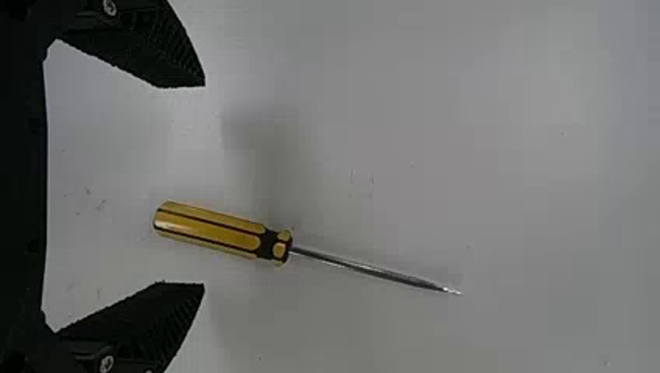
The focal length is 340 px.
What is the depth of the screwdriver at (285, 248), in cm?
19.8
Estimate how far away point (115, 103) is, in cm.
21.2
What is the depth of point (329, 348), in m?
0.20
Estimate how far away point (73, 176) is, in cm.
20.8
